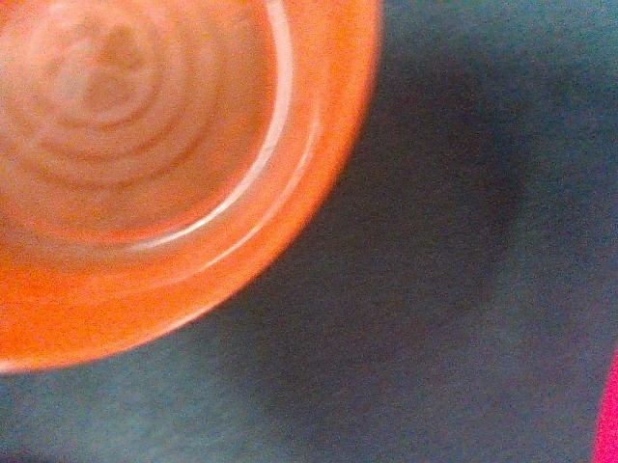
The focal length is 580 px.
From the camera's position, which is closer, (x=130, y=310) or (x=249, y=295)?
(x=130, y=310)

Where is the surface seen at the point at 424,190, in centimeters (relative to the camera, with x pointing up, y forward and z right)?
(1.0, 13.5, 2.6)

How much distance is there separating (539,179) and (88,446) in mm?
120

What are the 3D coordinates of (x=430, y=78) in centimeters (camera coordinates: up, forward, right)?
(3.5, 13.4, 2.7)

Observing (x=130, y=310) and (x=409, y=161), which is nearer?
(x=130, y=310)

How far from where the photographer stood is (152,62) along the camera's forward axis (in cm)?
13.4

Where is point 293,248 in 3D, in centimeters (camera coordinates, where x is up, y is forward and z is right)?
(-0.4, 13.6, -0.4)

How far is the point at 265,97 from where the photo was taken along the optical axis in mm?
134

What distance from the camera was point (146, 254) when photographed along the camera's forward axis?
0.132 metres

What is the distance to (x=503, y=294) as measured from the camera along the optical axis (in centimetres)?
13.4

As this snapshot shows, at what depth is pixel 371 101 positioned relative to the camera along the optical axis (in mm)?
135

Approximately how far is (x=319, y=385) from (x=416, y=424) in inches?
0.94

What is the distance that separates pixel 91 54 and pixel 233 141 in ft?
0.123

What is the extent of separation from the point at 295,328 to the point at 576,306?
6.4cm

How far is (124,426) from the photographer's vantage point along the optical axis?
0.136 metres

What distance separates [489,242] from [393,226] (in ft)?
0.072

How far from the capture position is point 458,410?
13.5 centimetres

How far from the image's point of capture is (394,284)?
13.5cm

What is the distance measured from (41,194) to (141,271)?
31mm

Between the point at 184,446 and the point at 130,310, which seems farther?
the point at 184,446

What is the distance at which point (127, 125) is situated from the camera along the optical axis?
135 millimetres
